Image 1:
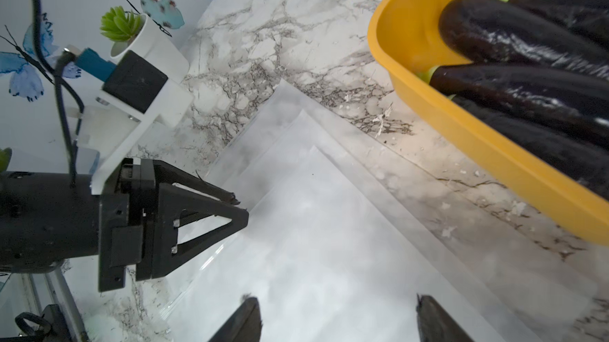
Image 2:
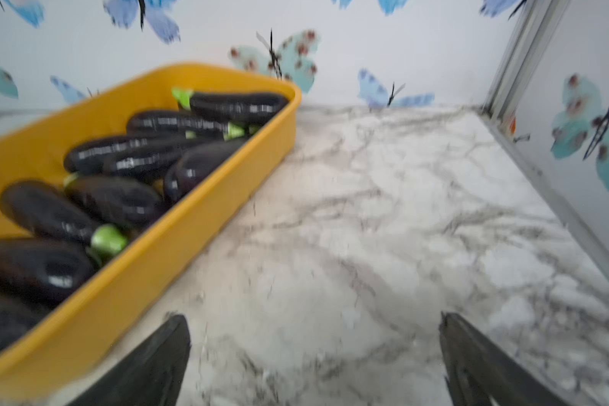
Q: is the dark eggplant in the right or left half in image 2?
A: left
